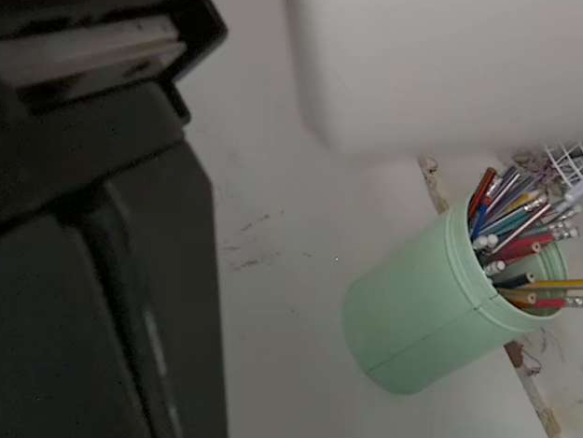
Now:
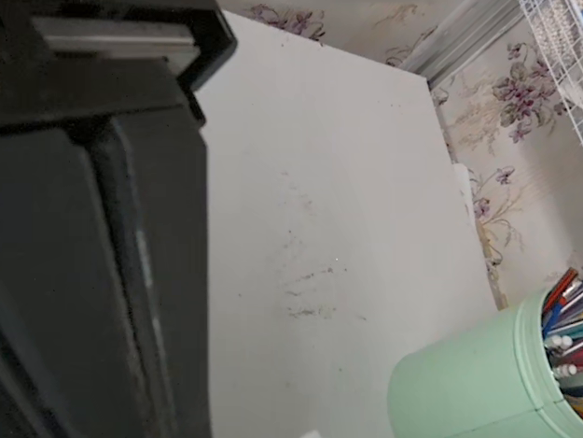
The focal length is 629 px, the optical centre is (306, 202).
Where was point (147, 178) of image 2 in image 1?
moved
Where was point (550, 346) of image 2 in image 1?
[479, 248]
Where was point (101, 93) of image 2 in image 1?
moved
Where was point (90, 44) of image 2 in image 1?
moved
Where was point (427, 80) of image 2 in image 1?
hidden
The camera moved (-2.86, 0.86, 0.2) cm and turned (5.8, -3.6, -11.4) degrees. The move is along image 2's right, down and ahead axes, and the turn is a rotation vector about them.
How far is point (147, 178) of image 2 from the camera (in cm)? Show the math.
Match in image 1: it moved, so can't triangulate
Depth ≈ 10.1 cm
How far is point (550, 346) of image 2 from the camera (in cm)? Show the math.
Match in image 1: (479, 248)
Lens distortion: small, but non-square pixels can throw off triangulation
Depth ≈ 40.8 cm
